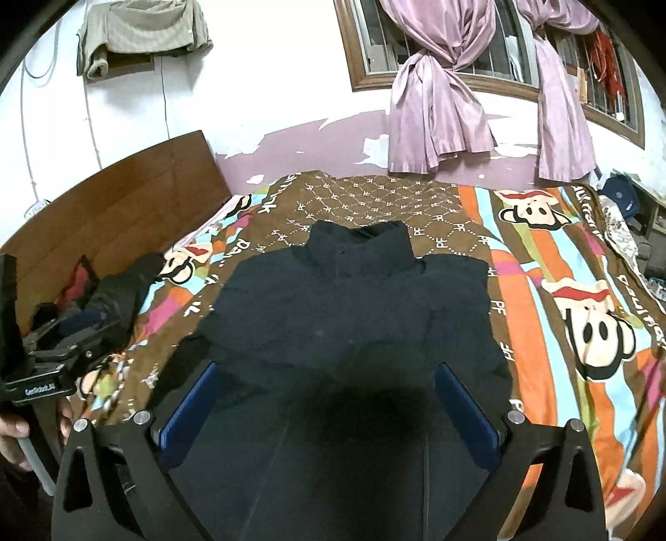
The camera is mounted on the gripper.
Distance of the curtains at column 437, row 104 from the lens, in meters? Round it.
0.76 m
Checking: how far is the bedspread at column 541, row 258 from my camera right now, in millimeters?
538 mm
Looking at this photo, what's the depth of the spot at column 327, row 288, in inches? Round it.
17 in
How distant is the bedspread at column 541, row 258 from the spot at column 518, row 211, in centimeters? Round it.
30 cm
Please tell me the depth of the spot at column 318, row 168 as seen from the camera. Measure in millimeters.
1201 mm
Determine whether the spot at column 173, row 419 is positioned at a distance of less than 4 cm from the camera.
No
